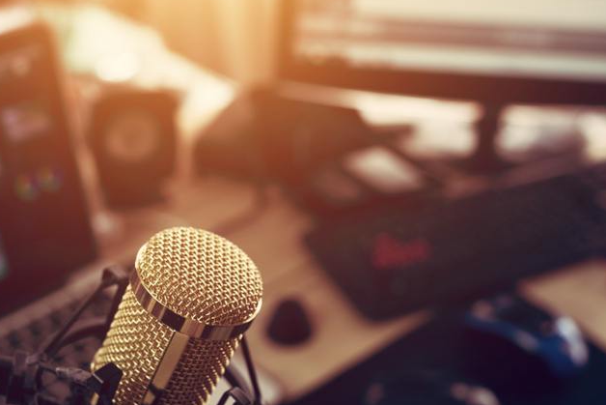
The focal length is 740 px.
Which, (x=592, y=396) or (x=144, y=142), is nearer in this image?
(x=592, y=396)

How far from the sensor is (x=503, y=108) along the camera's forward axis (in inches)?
40.0

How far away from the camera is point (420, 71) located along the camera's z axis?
0.97 m

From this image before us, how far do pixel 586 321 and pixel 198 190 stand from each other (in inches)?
21.2

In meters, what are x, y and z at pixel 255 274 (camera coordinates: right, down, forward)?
(-0.02, 0.03, 0.34)

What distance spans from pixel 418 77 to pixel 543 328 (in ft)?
1.23

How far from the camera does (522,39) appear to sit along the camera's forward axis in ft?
3.16

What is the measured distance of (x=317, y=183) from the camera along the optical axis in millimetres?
991

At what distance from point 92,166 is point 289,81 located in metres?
0.31

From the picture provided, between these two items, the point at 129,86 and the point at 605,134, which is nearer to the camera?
the point at 129,86

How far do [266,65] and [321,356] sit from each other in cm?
76

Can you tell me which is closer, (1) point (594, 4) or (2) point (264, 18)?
(1) point (594, 4)

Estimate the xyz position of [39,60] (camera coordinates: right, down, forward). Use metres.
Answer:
(-0.26, -0.14, 0.73)

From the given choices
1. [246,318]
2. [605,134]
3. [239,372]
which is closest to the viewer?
[246,318]

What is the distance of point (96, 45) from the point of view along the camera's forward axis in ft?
4.06

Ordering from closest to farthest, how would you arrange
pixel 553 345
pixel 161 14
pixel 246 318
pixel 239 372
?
pixel 246 318 < pixel 239 372 < pixel 553 345 < pixel 161 14

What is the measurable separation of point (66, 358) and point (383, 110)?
73 centimetres

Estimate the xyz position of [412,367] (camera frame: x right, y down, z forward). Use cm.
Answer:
(11, 17, 75)

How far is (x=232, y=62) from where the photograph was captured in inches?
56.1

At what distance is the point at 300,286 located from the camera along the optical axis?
2.88ft

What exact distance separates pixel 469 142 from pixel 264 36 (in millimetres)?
443

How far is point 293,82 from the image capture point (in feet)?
3.19

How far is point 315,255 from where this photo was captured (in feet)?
2.94
